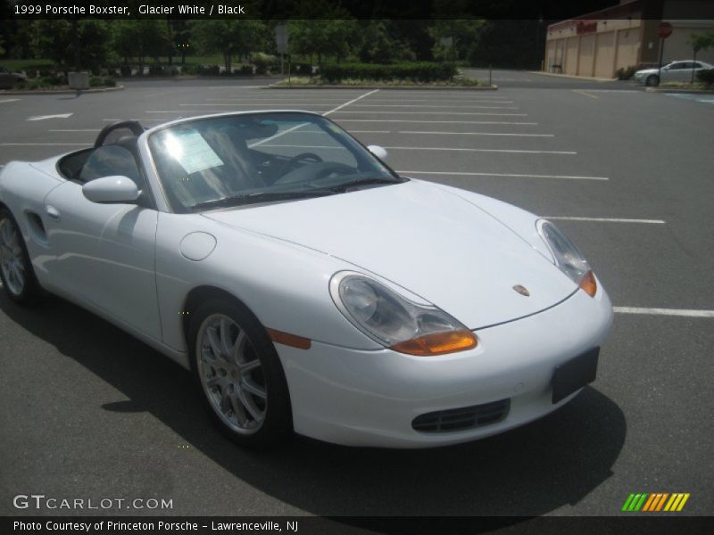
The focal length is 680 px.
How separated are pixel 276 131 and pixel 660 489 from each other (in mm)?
2669

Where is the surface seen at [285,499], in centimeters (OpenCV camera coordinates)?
(-27, 88, 259)

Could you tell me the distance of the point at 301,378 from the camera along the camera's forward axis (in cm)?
254

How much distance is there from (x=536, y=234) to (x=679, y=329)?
1.42 m

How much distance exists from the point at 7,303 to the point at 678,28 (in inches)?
1808

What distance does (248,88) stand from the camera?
3331cm

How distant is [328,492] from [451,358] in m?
0.74

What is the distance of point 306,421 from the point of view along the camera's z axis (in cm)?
259

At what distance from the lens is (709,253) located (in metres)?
5.79

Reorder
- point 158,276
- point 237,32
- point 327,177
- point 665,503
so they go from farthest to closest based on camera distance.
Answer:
point 237,32
point 327,177
point 158,276
point 665,503

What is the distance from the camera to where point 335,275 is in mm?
2602

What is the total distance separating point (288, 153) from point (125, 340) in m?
1.49

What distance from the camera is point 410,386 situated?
2.37 metres

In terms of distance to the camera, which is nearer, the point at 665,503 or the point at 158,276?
the point at 665,503

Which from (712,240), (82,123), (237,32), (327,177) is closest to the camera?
(327,177)

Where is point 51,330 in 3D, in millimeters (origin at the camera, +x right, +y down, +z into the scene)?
(-1913, 394, 4266)

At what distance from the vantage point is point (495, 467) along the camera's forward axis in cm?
278

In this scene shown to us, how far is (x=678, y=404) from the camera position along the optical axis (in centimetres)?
325

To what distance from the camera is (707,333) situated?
411cm

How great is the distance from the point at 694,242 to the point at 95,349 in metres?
5.12

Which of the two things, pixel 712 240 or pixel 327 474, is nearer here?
pixel 327 474

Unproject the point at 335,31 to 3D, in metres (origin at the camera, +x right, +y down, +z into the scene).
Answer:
(-1.34, -14.43, 41.66)

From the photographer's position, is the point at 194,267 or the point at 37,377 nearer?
the point at 194,267
